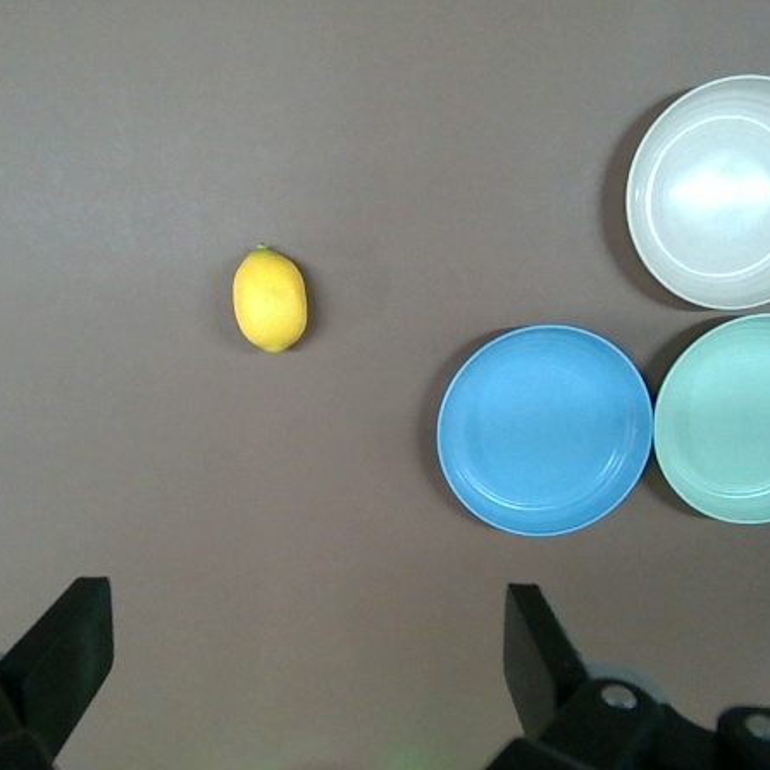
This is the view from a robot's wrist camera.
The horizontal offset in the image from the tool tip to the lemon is 0.059m left.
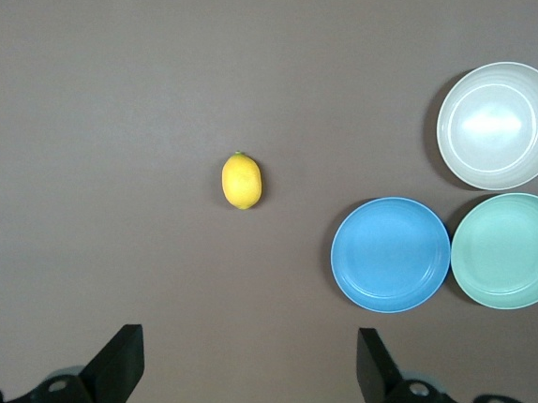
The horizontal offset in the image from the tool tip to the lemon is 0.041m left.
